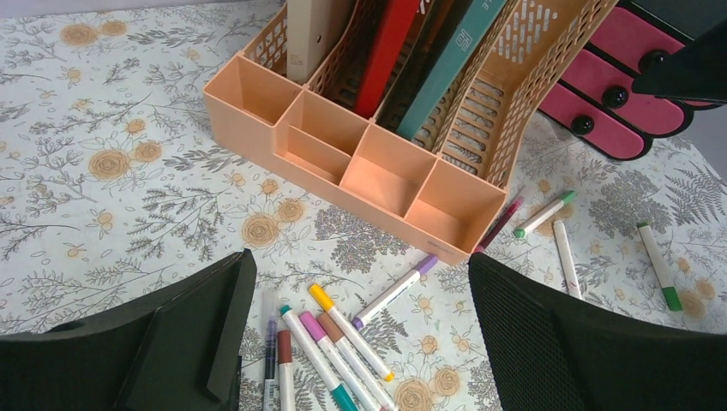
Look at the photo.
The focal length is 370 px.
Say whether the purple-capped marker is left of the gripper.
no
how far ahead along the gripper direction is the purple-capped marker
0.107 m
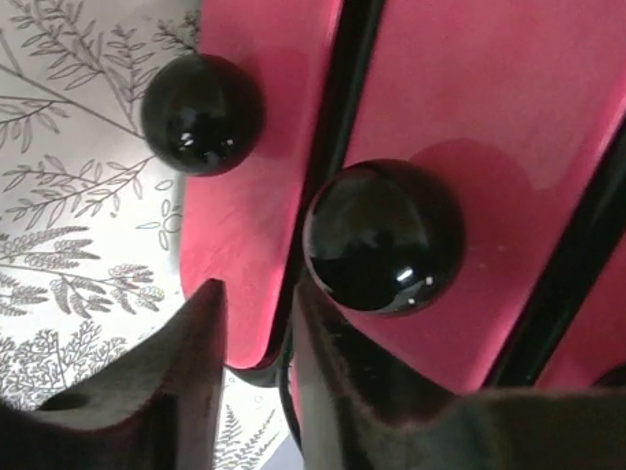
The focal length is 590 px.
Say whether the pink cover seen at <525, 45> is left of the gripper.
no
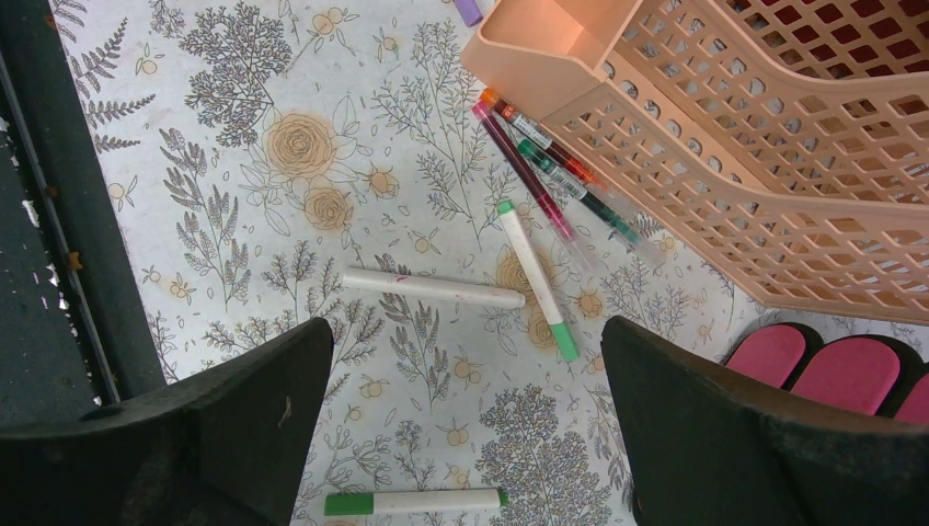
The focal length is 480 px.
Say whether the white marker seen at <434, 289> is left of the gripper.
yes
